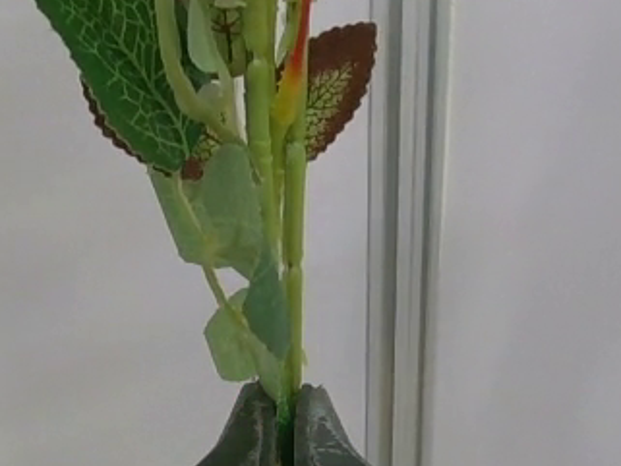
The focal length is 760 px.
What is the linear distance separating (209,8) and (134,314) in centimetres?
18.4

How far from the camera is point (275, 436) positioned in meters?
0.12

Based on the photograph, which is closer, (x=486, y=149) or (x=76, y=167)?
(x=76, y=167)

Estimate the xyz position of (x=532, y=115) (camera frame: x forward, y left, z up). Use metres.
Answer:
(0.367, -0.105, 0.055)

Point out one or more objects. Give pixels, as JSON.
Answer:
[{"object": "single green stem", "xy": [291, 234]}]

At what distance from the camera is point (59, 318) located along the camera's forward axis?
0.833 feet

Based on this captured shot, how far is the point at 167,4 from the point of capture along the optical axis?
11.3 centimetres

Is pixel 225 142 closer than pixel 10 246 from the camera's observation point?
Yes

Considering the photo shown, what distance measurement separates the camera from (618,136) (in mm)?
345

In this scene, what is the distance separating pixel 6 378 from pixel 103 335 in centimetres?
3.9

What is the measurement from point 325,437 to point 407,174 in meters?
0.30

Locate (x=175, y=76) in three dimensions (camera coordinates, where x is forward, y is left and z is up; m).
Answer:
(0.116, 0.020, 0.023)

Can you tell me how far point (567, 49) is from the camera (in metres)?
0.35

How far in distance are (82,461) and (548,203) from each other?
0.789ft

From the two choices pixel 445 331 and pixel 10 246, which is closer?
pixel 10 246

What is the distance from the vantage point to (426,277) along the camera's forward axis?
15.91 inches

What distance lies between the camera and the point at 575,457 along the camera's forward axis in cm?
37.1

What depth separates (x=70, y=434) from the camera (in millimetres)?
263
